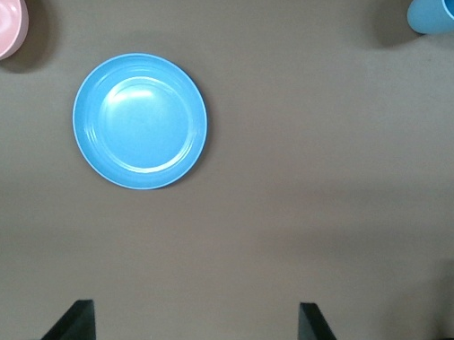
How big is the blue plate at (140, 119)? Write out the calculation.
Actual size: about 20.1 cm
Edges: (139, 54), (139, 189)
Size in the image = 189 - 54 = 135 px
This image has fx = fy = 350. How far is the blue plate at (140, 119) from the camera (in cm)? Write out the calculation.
Depth = focal length * actual size / size in the image = 350 * 20.1 / 135 = 52.1 cm
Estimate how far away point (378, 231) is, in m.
0.565
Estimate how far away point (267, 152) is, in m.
0.543
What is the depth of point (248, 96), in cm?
52.7
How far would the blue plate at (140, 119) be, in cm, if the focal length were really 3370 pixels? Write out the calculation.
Depth = focal length * actual size / size in the image = 3370 * 20.1 / 135 = 501.8 cm
